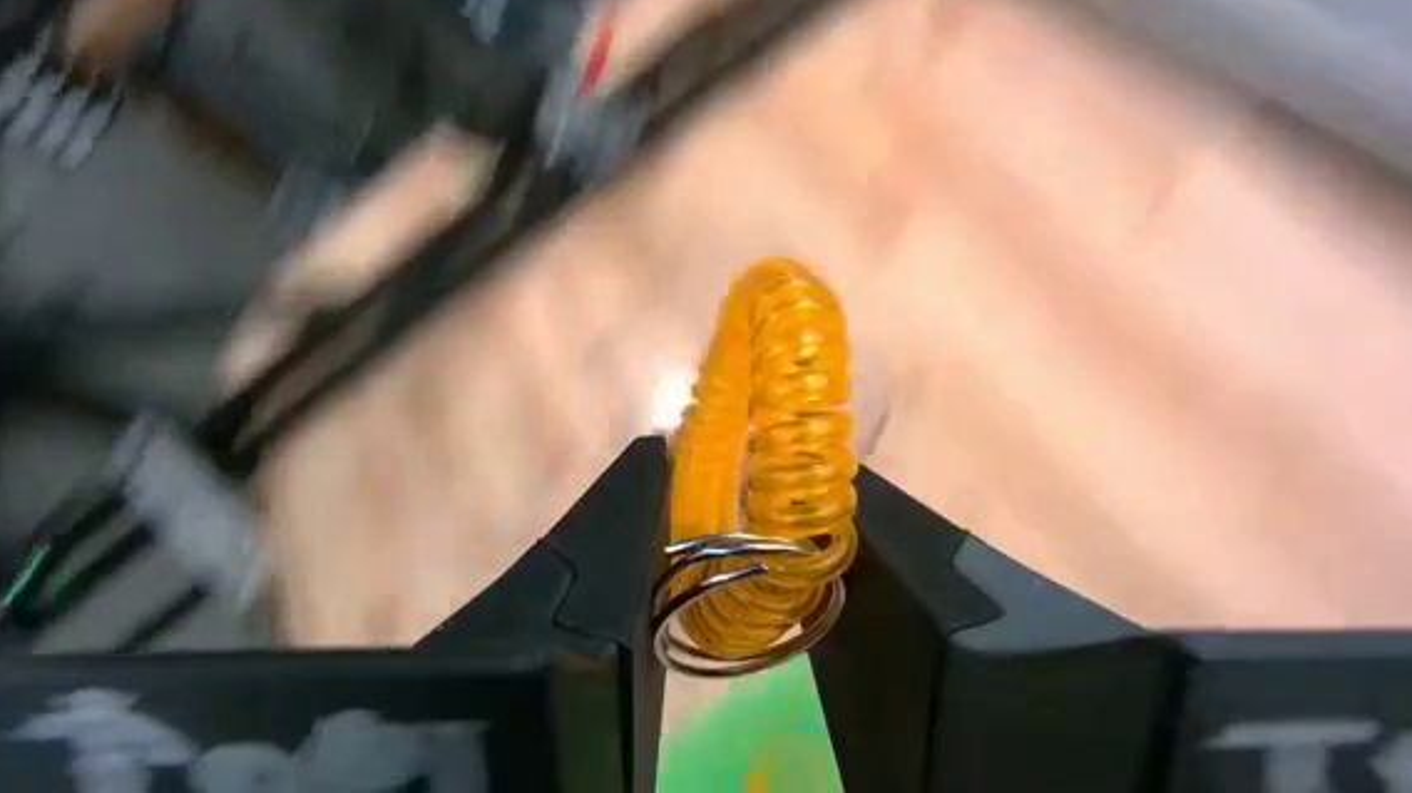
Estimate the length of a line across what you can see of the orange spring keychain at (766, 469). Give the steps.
Real size: about 2.1 cm
Edges: (672, 458), (853, 480)
Apparent size = sqrt((853 - 672)^2 + (480 - 458)^2) = 182 px
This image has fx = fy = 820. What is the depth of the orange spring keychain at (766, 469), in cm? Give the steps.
Distance = focal length * real size / apparent size = 820 * 2.1 / 182 = 9.5 cm
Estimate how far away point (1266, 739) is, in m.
0.037
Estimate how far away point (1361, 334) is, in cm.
39.6
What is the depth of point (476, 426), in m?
0.606
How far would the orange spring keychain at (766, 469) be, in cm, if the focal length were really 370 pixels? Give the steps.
Distance = focal length * real size / apparent size = 370 * 2.1 / 182 = 4.3 cm
